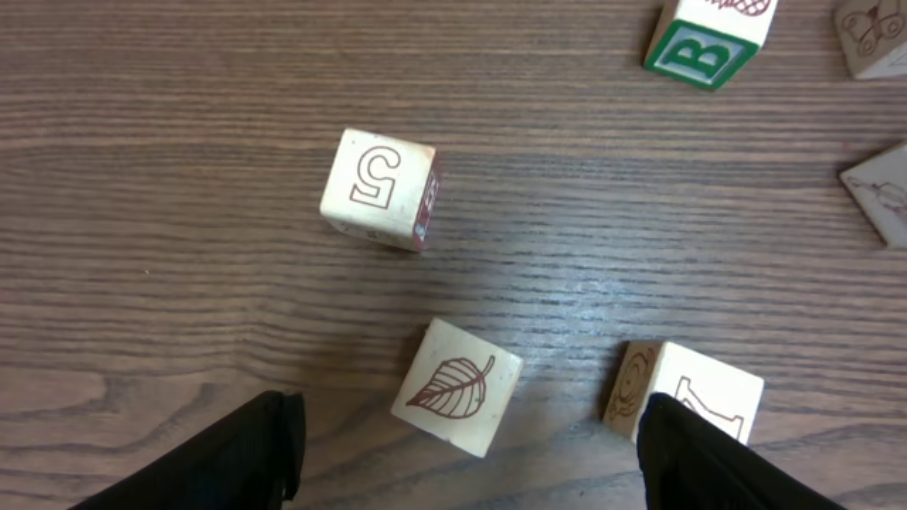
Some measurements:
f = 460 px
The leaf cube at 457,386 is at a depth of 13.2 cm.
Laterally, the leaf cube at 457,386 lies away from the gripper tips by 0.1 cm to the right.
